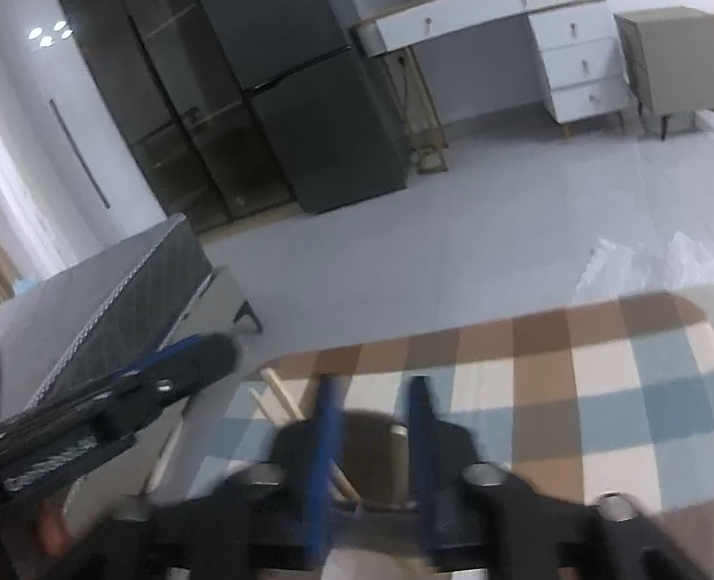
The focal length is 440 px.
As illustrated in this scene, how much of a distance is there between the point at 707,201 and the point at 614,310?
0.960m

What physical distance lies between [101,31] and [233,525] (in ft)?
7.829

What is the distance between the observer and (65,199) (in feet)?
7.462

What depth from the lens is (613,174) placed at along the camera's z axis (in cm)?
128.0

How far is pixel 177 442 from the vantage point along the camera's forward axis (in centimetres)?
107.0

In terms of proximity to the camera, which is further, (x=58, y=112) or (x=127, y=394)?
(x=58, y=112)

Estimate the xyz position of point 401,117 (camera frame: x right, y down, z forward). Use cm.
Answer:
(21.0, -82.1, 197.9)

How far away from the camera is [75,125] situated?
1.977 m

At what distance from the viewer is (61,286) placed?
1.214 m

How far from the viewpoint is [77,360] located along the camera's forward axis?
750mm

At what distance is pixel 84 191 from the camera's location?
2241 millimetres

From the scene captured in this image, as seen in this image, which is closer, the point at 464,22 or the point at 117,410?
the point at 117,410

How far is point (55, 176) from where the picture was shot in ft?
7.220

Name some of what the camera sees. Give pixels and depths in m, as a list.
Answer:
- grey bed (111, 307): 0.864 m
- fridge (288, 50): 1.502 m

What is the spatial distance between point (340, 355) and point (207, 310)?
69.6 cm

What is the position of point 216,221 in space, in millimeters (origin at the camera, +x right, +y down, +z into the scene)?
(-735, -355, 2202)

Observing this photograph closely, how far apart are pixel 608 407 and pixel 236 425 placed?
422 millimetres

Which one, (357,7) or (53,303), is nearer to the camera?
(53,303)
